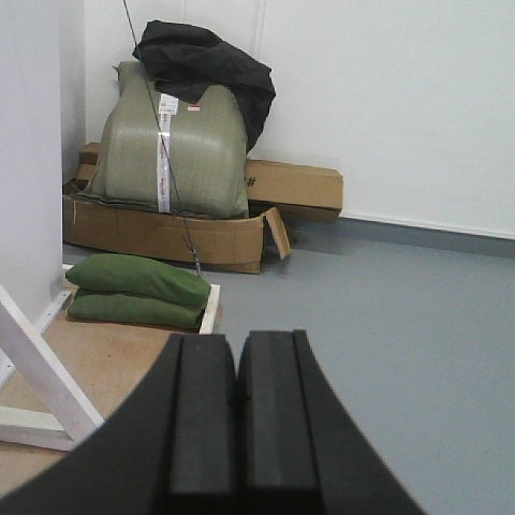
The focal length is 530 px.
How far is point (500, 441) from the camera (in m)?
1.457
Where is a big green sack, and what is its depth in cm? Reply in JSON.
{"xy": [168, 141], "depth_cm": 204.1}
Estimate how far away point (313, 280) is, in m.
2.227
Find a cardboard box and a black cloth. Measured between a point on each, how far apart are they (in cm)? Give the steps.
Cardboard box: pixel (153, 230), depth ≈ 212.2 cm
Black cloth: pixel (211, 59), depth ≈ 211.4 cm
Difference in the image plane ≈ 71.5 cm
Depth difference = 212.2 − 211.4 = 0.8 cm
Total distance = √(difference in the image plane² + depth difference²) = √(71.5² + 0.8²) = 71.5 cm
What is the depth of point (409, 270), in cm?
240.7
